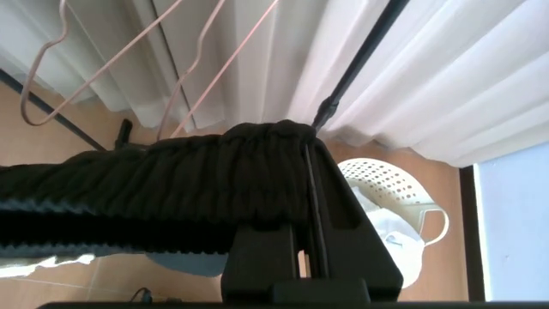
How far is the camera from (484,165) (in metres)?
1.352

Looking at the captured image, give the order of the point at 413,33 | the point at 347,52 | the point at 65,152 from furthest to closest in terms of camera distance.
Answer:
the point at 65,152, the point at 347,52, the point at 413,33

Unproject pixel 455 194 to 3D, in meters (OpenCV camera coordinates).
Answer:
(0.957, 0.213, 1.460)

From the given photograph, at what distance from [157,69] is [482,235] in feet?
5.112

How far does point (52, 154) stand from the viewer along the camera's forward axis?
4.157 ft

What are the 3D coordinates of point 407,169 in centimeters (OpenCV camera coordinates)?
(70.2, 8.2, 147.0)

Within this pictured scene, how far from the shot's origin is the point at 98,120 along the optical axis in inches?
52.93

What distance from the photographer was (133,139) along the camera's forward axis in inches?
52.56

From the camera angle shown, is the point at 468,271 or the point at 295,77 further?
the point at 468,271

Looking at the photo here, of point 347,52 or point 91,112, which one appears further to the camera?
point 91,112

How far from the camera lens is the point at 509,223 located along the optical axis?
1.178m

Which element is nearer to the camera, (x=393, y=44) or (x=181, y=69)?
(x=393, y=44)

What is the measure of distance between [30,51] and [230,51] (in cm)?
74.2

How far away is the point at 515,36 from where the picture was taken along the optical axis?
636 mm

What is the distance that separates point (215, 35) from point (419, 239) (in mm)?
947

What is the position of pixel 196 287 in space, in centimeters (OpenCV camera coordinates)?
(-32.5, 55.7, 116.3)

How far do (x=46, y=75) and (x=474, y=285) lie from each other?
6.770 feet

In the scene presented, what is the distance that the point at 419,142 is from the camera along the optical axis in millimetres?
1338

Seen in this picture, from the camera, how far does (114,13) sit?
73.8 centimetres

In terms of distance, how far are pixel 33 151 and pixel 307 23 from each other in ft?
4.435

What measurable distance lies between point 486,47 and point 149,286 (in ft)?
4.551

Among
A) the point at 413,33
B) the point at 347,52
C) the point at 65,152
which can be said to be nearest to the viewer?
the point at 413,33

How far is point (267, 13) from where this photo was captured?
0.692 metres
